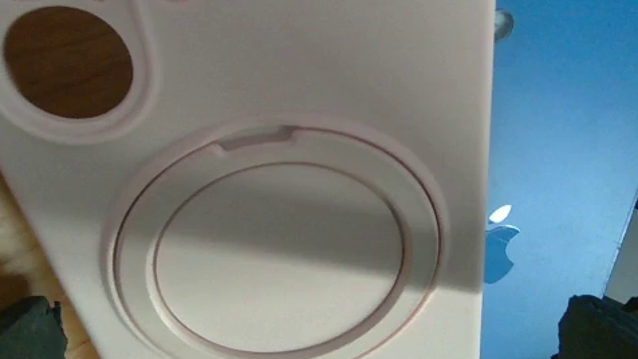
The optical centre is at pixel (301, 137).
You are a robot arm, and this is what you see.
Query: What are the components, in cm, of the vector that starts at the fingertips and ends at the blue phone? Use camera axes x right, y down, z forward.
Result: (5.8, -3.8, 1.3)
